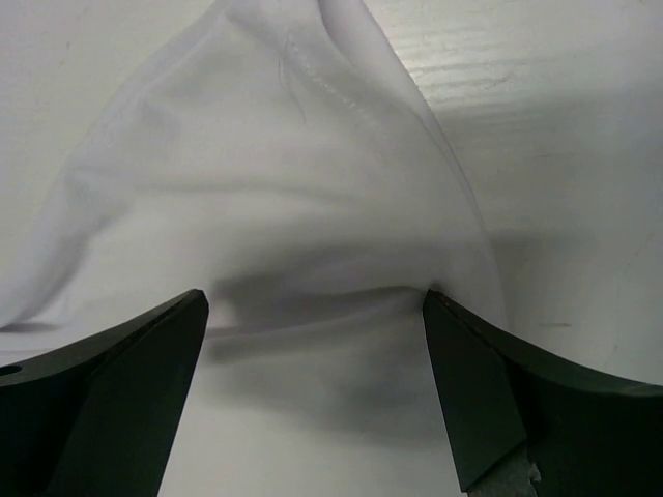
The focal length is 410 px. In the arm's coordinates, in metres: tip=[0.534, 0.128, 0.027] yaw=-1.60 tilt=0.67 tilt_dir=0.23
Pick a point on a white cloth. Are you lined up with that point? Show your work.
White cloth: at (270, 168)
Spot straight below the gripper: (321, 290)
Offset right in the picture ≈ -0.018 m
Offset up in the picture ≈ 0.047 m
Picture right, in the arm's axes = (cos(yaw), sin(yaw)) = (cos(-1.60), sin(-1.60)) = (-0.029, -1.000)
Picture up, in the arm's axes = (-sin(yaw), cos(yaw)) = (1.000, -0.029)
Move = offset right × picture right + offset up × picture up = -0.018 × (-0.029, -1.000) + 0.047 × (1.000, -0.029) = (0.048, 0.017) m
New position = tip + move = (0.534, 0.128) + (0.048, 0.017) = (0.582, 0.145) m
Length of the move = √(0.048² + 0.017²) = 0.051 m
Lined up (within 0.02 m)? 0.051 ≥ 0.02, so no
